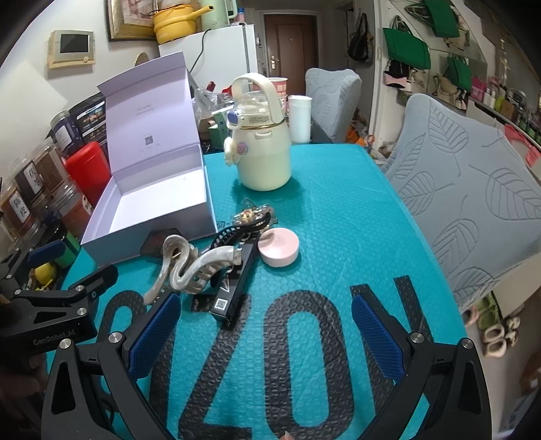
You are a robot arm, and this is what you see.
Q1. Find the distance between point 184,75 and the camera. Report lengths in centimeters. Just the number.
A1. 36

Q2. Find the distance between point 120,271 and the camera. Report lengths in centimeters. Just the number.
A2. 25

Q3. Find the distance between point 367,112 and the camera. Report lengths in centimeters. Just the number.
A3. 166

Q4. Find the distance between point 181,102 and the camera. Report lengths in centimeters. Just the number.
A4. 37

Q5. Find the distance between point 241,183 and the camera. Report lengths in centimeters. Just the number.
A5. 38

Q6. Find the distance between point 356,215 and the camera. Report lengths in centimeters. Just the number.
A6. 30

